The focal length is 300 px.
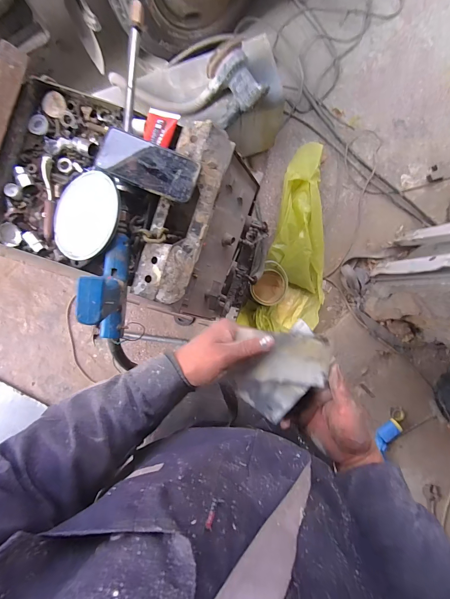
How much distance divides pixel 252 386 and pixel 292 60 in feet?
5.214

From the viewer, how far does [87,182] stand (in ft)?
1.683

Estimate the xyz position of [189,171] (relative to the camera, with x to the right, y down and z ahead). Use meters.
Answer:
(-0.058, -0.213, 0.497)

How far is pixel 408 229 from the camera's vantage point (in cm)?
141.2

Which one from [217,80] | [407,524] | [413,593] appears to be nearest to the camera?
[413,593]

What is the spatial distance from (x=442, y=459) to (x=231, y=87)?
1.802 metres

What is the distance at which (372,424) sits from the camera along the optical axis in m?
1.415

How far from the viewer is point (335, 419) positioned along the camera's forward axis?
1.366 feet

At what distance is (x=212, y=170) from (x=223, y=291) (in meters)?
0.332

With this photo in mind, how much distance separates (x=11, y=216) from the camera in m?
0.528

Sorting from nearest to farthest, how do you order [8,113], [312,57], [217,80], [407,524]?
[407,524]
[8,113]
[217,80]
[312,57]

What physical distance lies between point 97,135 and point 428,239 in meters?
1.279

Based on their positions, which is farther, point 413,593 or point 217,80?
point 217,80

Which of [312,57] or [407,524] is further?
[312,57]

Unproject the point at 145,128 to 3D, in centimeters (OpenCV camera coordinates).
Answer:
(-13.9, -29.8, 52.2)

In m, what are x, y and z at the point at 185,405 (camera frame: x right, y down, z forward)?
(-0.090, 0.243, 0.683)

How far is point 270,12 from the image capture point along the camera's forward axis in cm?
139.2

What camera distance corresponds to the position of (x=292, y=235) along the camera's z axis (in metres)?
1.338

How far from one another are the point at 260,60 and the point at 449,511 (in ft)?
6.724

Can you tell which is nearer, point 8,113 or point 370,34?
point 8,113

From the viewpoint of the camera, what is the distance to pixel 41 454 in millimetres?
325

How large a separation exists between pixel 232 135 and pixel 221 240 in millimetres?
697

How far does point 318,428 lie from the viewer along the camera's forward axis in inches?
18.08
